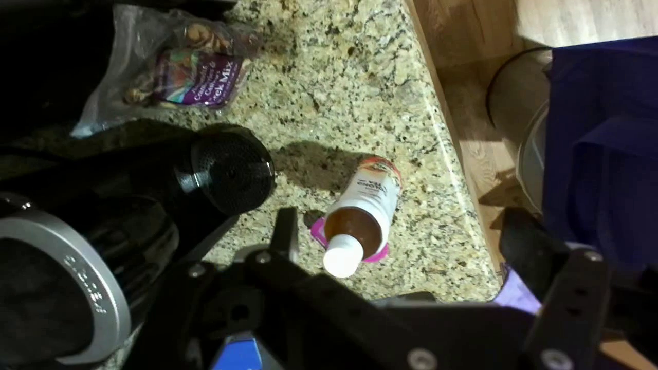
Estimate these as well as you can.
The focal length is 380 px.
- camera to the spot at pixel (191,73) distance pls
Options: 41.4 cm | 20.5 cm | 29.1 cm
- 41.4 cm
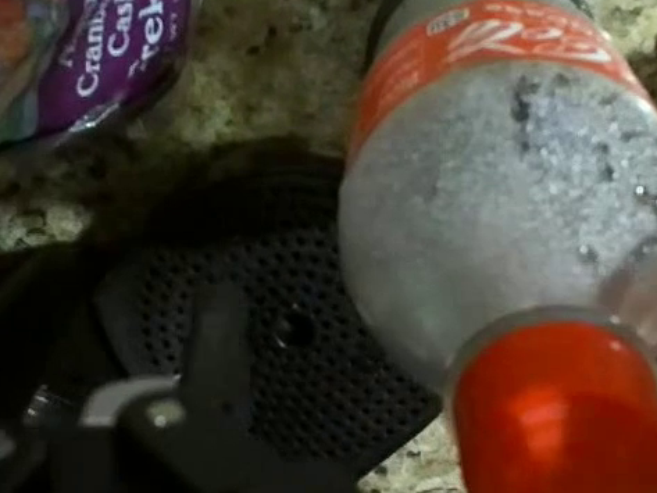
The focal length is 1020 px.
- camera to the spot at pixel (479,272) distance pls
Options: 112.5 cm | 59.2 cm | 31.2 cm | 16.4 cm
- 16.4 cm
